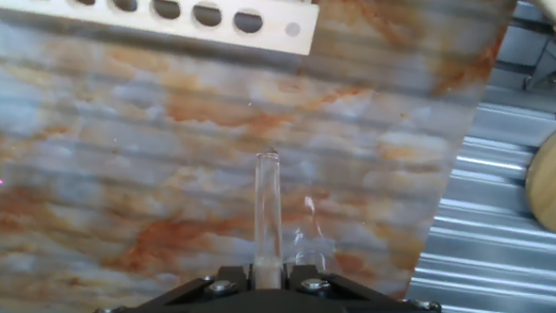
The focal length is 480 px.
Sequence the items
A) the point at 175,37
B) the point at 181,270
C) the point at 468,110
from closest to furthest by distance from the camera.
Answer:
the point at 175,37
the point at 468,110
the point at 181,270

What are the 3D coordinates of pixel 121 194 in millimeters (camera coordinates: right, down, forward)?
(-168, 41, 521)

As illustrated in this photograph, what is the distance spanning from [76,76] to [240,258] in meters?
0.271

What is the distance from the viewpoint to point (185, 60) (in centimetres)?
43.7

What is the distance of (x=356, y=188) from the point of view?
0.512 meters

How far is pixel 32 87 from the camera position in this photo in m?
0.454

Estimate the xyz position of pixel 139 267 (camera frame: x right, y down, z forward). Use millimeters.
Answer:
(-166, 133, 580)

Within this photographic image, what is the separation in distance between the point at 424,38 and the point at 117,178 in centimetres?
33.6

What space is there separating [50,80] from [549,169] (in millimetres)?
490

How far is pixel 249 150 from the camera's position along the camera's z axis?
1.601ft

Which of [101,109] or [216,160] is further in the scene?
[216,160]

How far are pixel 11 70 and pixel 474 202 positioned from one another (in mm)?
482

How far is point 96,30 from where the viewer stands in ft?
1.388

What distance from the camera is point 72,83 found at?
1.481 ft

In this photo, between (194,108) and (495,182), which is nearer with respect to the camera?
(194,108)

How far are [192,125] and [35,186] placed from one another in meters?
0.191

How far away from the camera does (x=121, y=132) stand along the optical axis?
479 millimetres

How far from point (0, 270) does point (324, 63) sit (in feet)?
1.516

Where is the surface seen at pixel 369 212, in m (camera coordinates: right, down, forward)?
(0.100, 0.061, 0.529)

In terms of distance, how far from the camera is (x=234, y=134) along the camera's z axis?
0.478m

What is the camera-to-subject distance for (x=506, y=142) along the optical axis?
480mm

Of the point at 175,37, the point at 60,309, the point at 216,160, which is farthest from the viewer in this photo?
the point at 60,309
